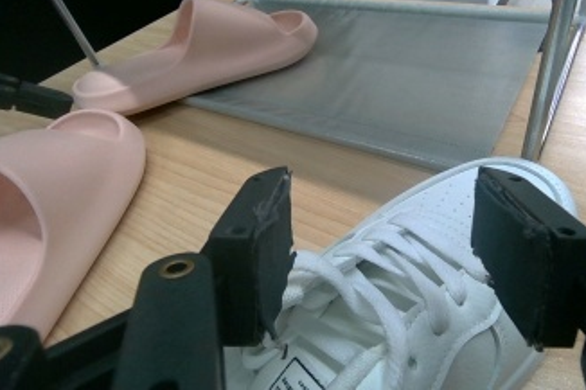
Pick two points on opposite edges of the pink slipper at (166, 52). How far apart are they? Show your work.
Actual span ~ 23.8 cm
Opposite edges: (76, 80), (300, 12)
Apparent span = sqrt((300 - 76)**2 + (80 - 12)**2) = 234 px
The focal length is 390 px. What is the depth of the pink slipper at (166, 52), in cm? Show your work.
Depth = focal length * actual span / apparent span = 390 * 23.8 / 234 = 39.7 cm
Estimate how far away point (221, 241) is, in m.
0.07
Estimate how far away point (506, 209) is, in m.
0.08
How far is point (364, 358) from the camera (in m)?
0.10
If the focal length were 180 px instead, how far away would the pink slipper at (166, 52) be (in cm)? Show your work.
Depth = focal length * actual span / apparent span = 180 * 23.8 / 234 = 18.3 cm
